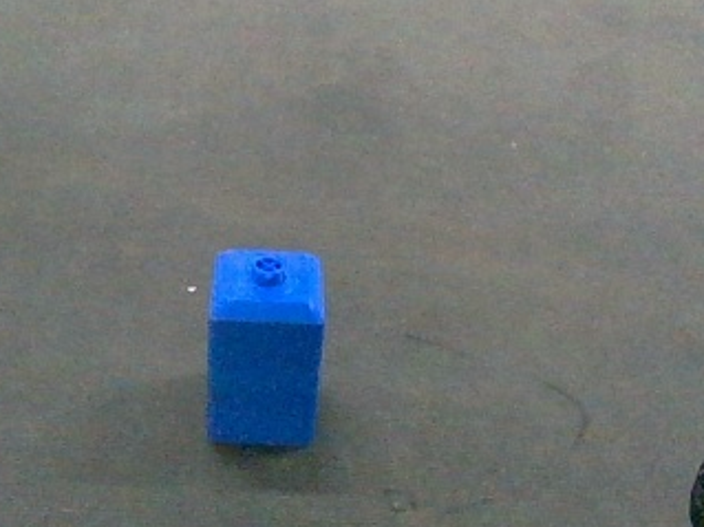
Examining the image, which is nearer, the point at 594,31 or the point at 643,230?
the point at 643,230

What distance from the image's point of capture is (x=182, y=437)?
1.246 feet

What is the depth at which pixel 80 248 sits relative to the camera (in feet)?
1.610

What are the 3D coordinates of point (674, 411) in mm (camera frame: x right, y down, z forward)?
(147, 68, 427)

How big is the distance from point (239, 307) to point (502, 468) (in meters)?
0.132

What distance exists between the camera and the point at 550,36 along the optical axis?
2.862ft

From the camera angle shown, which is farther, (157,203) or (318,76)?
(318,76)

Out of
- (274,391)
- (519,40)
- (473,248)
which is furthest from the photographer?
(519,40)

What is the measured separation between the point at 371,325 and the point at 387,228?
100 mm

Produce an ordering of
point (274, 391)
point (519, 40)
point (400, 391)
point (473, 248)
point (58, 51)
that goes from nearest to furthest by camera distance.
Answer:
point (274, 391) < point (400, 391) < point (473, 248) < point (58, 51) < point (519, 40)

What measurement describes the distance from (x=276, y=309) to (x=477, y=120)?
389 mm

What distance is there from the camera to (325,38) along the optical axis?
813 mm

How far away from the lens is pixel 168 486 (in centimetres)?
35.8

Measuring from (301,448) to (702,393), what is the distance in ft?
0.642

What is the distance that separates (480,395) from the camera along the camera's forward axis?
0.421m

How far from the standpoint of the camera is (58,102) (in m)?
0.650

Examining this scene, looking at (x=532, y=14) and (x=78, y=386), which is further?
(x=532, y=14)

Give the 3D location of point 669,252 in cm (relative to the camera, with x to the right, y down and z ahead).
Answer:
(18.7, -0.7, 54.5)

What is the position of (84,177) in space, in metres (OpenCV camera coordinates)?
(-0.172, -0.056, 0.558)

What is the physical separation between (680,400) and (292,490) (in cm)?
19.3

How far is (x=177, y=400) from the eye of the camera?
39.7cm

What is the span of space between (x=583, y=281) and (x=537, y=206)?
3.31 inches

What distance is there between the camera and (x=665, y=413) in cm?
42.5
